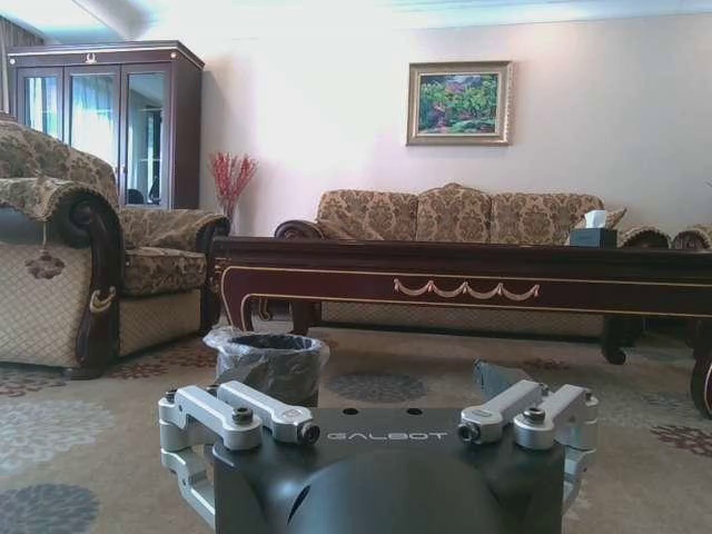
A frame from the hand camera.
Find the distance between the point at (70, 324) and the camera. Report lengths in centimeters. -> Around 144.1 cm
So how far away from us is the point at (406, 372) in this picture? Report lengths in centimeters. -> Around 174.4 cm
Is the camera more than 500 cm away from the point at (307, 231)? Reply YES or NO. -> NO
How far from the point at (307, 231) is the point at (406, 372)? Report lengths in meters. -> Around 1.274 m
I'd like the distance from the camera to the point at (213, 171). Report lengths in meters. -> Around 3.561 m
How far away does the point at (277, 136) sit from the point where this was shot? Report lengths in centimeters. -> Around 368.9 cm
